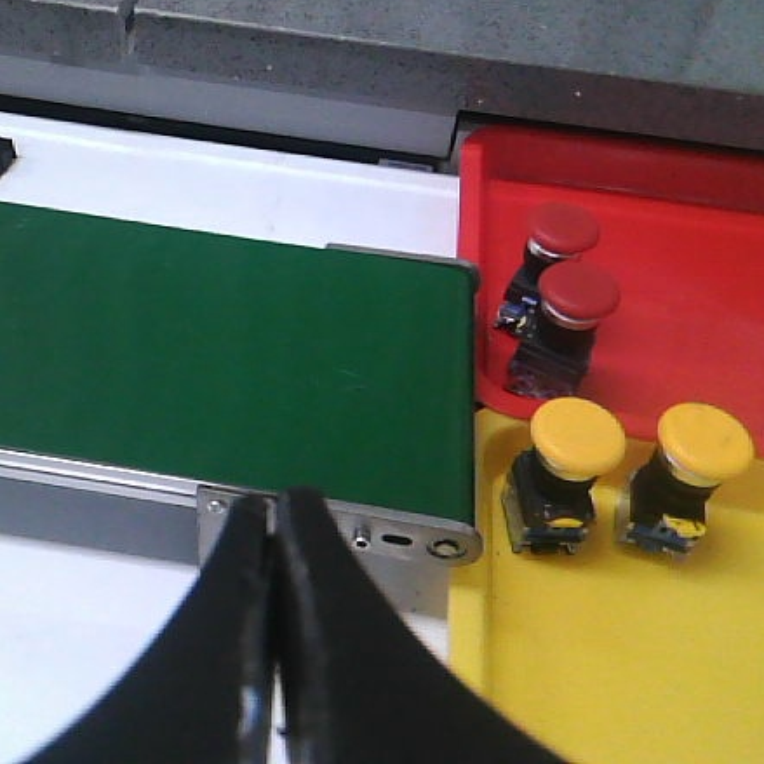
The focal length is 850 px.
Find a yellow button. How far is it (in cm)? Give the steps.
Pixel: (576, 434)
Opposite edges: (559, 399), (597, 476)
Size in the image = √((597 - 559)² + (476 - 399)²) = 86 px
Physical size ≈ 3.5 cm
Distance = focal length · physical size / size in the image = 850 · 3.5 / 86 = 34.6 cm
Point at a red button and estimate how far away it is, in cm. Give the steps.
Pixel: (561, 228)
Opposite edges: (529, 228), (597, 228)
Size in the image = 597 - 529 = 68 px
Physical size ≈ 3.4 cm
Distance = focal length · physical size / size in the image = 850 · 3.4 / 68 = 42.5 cm
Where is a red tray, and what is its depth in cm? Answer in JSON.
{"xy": [716, 246], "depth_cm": 55.5}
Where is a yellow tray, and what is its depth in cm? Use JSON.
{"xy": [627, 655], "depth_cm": 36.7}
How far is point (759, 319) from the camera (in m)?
0.510
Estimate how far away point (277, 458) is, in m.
0.351
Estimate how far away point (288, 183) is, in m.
0.590
